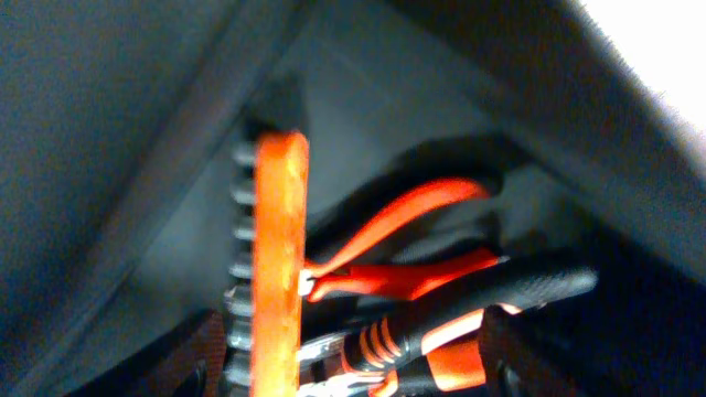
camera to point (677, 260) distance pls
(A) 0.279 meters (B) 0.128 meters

B

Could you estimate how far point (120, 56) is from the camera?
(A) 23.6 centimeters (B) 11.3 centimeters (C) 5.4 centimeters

B

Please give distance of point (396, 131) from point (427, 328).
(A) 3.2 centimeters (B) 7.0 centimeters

B

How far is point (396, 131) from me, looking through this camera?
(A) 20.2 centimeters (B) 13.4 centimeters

B

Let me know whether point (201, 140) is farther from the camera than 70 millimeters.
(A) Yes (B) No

A

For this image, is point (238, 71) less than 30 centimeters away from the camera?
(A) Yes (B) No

A

